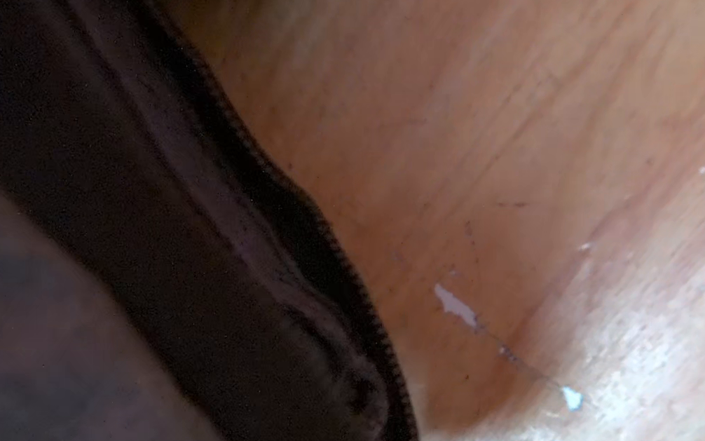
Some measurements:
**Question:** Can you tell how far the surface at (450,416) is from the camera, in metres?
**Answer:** 0.107 metres, roughly.

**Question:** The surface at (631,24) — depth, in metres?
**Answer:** I'd estimate 0.090 metres.

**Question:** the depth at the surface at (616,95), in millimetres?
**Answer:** 91 millimetres, roughly.

